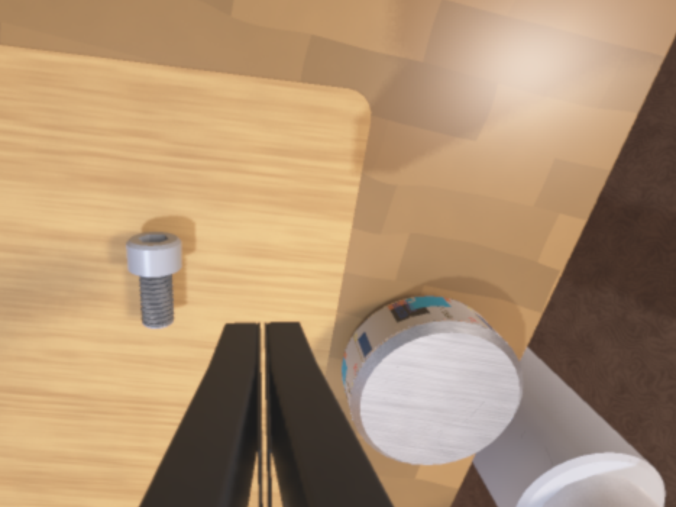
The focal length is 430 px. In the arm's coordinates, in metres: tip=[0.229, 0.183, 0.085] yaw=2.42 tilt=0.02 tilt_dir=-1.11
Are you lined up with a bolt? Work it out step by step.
Bolt: pixel (155, 274)
Going straight down, the gripper lands at: (265, 231)
Gap right in the picture ≈ -0.050 m
Gap up in the picture ≈ -0.012 m
Picture right, in the arm's axes = (cos(yaw), sin(yaw)) = (cos(2.42), sin(2.42)) = (-0.751, 0.661)
Picture up, in the arm's axes = (-sin(yaw), cos(yaw)) = (-0.661, -0.751)
Move = gap right × picture right + gap up × picture up = -0.050 × (-0.751, 0.661) + (-0.012) × (-0.661, -0.751) = (0.045, -0.024) m
Target = tip + move = (0.229, 0.183) + (0.045, -0.024) = (0.274, 0.159) m
Length of the move = √(0.045² + (-0.024)²) = 0.051 m
Lined up (within 0.02 m)? 0.051 ≥ 0.02, so no
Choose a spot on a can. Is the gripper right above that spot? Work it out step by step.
Can: pixel (430, 381)
Going straight down, the gripper lands at: (265, 231)
Gap right in the picture ≈ 0.077 m
Gap up in the picture ≈ -0.064 m
Picture right, in the arm's axes = (cos(yaw), sin(yaw)) = (cos(2.42), sin(2.42)) = (-0.751, 0.661)
Picture up, in the arm's axes = (-sin(yaw), cos(yaw)) = (-0.661, -0.751)
Move = gap right × picture right + gap up × picture up = 0.077 × (-0.751, 0.661) + (-0.064) × (-0.661, -0.751) = (-0.016, 0.099) m
Target = tip + move = (0.229, 0.183) + (-0.016, 0.099) = (0.213, 0.282) m
Length of the move = √((-0.016)² + 0.099²) = 0.100 m
Lined up (within 0.02 m)? 0.100 ≥ 0.02, so no
